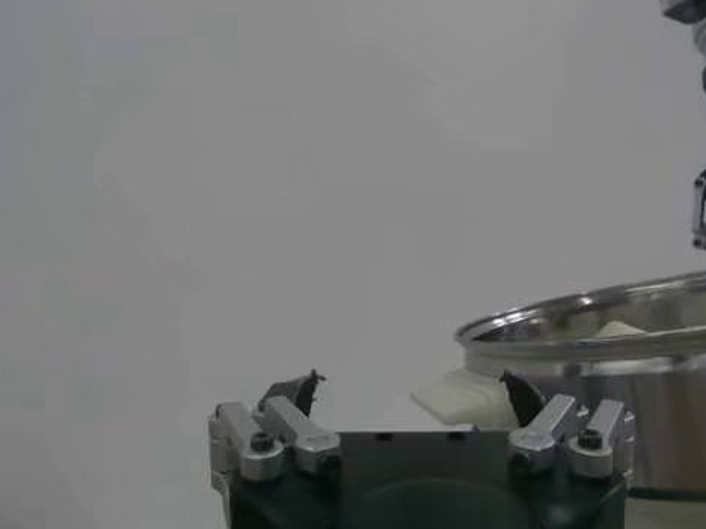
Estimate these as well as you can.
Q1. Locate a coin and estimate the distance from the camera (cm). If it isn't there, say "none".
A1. none

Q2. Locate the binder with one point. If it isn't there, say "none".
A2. none

